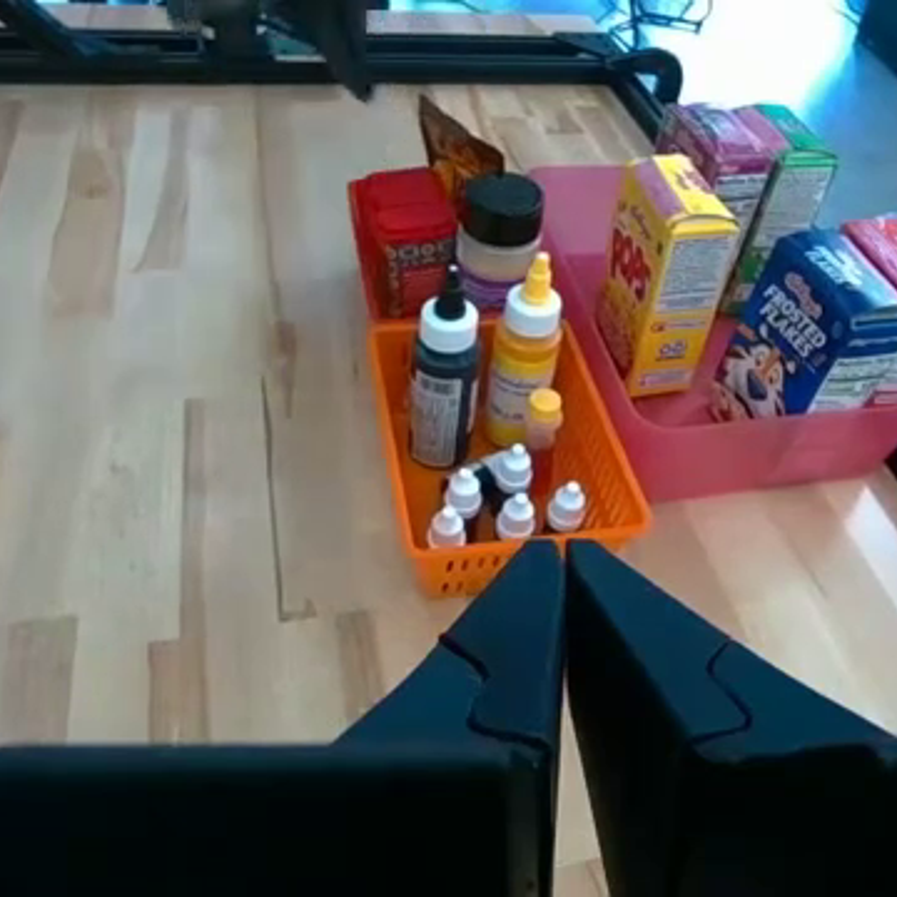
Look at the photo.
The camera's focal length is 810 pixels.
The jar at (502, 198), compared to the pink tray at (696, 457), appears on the left side in the image.
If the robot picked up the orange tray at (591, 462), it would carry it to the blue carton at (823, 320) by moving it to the right in the frame.
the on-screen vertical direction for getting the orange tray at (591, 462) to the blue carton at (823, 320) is up
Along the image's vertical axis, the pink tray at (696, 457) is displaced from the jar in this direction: down.
